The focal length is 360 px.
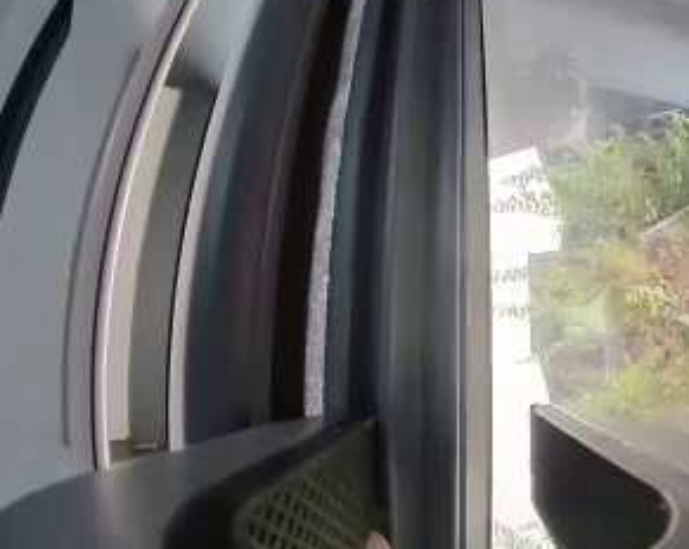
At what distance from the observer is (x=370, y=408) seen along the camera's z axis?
108 mm

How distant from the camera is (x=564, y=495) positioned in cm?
7.2

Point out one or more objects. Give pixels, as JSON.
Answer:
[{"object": "screen bar", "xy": [425, 221]}]

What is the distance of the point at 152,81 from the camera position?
21.0 cm

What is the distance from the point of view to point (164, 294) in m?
0.746
